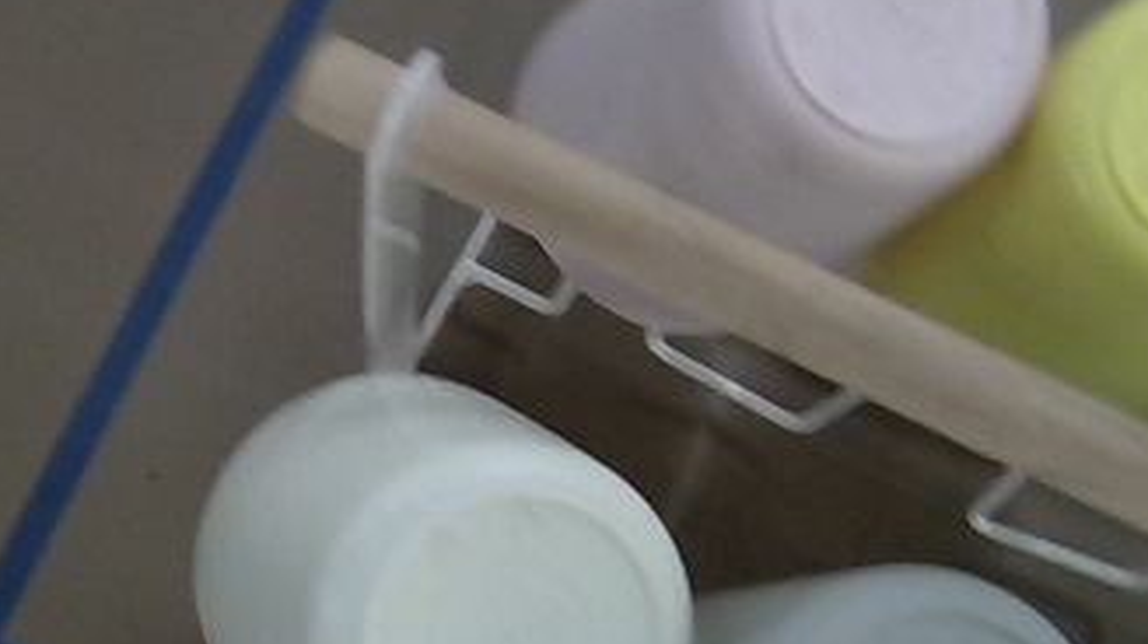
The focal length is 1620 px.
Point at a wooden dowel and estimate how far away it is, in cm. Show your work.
Location: (673, 250)
Endpoints: (963, 442), (1003, 356)
Size in the image = sqrt((1003 - 963)^2 + (442 - 356)^2) = 95 px
True size ≈ 1.3 cm
Distance from the camera = focal length * true size / size in the image = 1620 * 1.3 / 95 = 22.2 cm
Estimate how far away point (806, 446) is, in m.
0.40
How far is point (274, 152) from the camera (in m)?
0.41
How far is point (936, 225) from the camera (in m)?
0.28
